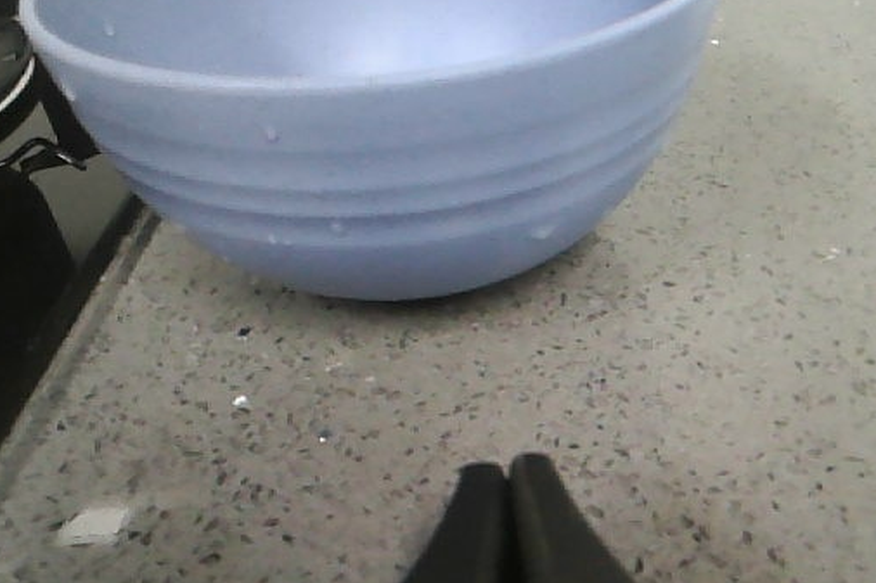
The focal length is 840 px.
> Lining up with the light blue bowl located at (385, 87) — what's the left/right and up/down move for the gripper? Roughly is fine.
2 centimeters left / 5 centimeters up.
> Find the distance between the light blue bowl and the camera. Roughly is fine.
13 centimeters.
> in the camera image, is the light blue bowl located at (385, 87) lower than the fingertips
No.
